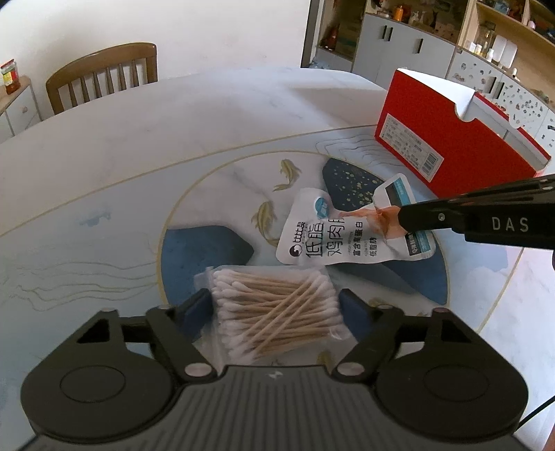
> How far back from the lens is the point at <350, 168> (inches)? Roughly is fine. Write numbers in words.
eleven inches
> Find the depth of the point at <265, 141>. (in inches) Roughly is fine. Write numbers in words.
twelve inches
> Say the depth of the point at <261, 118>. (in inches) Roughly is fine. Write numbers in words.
thirteen inches
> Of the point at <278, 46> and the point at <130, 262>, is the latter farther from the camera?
no
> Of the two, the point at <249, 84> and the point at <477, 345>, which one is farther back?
the point at <249, 84>
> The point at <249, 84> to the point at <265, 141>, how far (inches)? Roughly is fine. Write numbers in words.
eight inches
